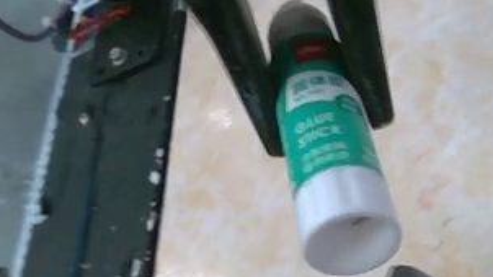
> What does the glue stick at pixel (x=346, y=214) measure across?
Roughly 1.8 cm
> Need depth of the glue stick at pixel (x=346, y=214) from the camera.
Roughly 13.0 cm
